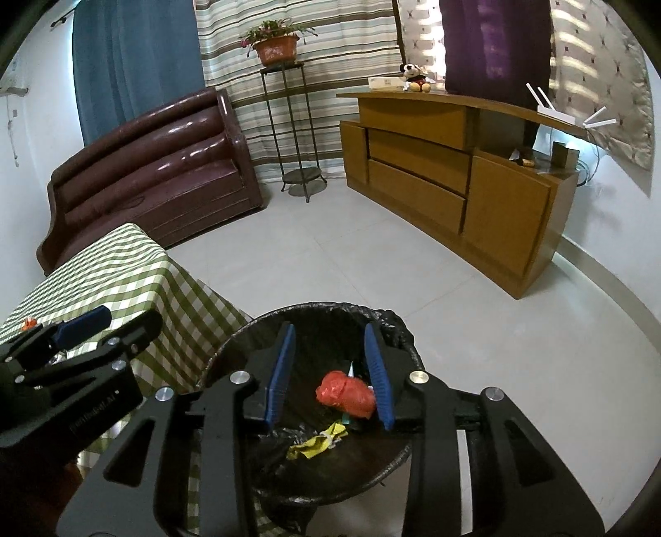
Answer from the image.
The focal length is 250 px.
[request] Work out how far the bin at (397, 331) is from the camera's viewpoint. Answer in a sentence.
[reply] From where the picture was taken, the bin at (397, 331) is about 24.2 cm away.
[request] Find the distance between the spot at pixel (183, 235) and the camera. Answer in a sentence.
[reply] The depth at the spot at pixel (183, 235) is 146.8 cm.
[request] how far apart the spot at pixel (150, 214) and the bin at (397, 331)
Answer in a sentence.
[reply] The spot at pixel (150, 214) and the bin at (397, 331) sit about 160.4 cm from each other.
